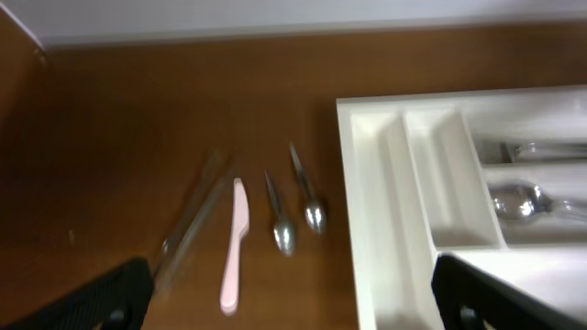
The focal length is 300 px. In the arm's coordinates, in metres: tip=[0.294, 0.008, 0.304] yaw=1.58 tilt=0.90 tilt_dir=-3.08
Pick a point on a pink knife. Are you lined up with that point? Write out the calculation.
Pink knife: pixel (229, 293)
Where the gripper would land if lowered straight down: (309, 297)
Error right in the image ≈ -0.103 m
Error up in the image ≈ 0.004 m
Image right, in the arm's axes = (cos(yaw), sin(yaw)) = (cos(1.58), sin(1.58)) = (-0.009, 1.000)
Image up, in the arm's axes = (-sin(yaw), cos(yaw)) = (-1.000, -0.009)
Move = error right * image right + error up * image up = -0.103 * (-0.009, 1.000) + 0.004 * (-1.000, -0.009) = (-0.003, -0.103) m
Goal = tip + move = (0.294, 0.008) + (-0.003, -0.103) = (0.291, -0.095) m
Length of the move = sqrt((-0.003)^2 + (-0.103)^2) = 0.103 m
Lined up (within 0.02 m)? 0.103 >= 0.02, so no
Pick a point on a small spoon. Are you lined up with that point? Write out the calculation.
Small spoon: pixel (523, 203)
Where the gripper would land if lowered straight down: (309, 297)
Error right in the image ≈ 0.295 m
Error up in the image ≈ 0.118 m
Image right, in the arm's axes = (cos(yaw), sin(yaw)) = (cos(1.58), sin(1.58)) = (-0.009, 1.000)
Image up, in the arm's axes = (-sin(yaw), cos(yaw)) = (-1.000, -0.009)
Move = error right * image right + error up * image up = 0.295 * (-0.009, 1.000) + 0.118 * (-1.000, -0.009) = (-0.121, 0.294) m
Goal = tip + move = (0.294, 0.008) + (-0.121, 0.294) = (0.173, 0.302) m
Length of the move = sqrt((-0.121)^2 + 0.294^2) = 0.318 m
Lined up (within 0.02 m)? 0.318 >= 0.02, so no
